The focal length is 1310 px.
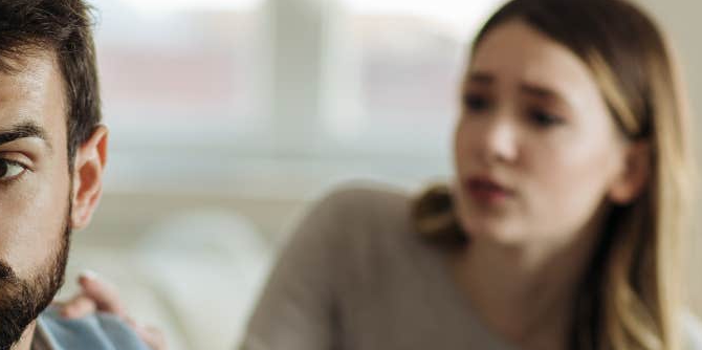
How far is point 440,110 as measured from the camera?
3.44 m

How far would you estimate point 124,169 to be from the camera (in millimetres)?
3314

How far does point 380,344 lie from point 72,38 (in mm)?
915

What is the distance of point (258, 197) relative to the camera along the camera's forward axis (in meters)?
3.13

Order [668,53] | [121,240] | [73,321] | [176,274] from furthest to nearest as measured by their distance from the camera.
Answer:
[121,240] → [176,274] → [668,53] → [73,321]

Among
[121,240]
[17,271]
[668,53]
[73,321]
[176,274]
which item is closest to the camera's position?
[17,271]

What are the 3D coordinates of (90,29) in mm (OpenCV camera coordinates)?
(-194, -108, 973)

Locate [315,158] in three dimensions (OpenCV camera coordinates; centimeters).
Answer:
(-9, -4, 336)

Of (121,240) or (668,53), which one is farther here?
(121,240)

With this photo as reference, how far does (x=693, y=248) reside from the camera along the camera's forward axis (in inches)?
74.7

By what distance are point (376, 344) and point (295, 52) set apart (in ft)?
5.54

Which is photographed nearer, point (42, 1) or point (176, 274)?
point (42, 1)

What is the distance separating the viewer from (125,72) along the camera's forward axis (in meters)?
3.44

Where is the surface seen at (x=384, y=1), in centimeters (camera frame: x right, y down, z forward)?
(8, -44, 337)

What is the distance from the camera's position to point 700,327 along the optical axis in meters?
1.83

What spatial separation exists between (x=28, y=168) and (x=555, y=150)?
88 cm

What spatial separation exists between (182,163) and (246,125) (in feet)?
0.64

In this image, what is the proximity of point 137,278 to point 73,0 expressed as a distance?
1.14m

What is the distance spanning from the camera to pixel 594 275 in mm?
1781

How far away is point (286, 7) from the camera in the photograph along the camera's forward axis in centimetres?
333

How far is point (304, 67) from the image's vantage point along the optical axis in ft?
11.0

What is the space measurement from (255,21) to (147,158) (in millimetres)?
451
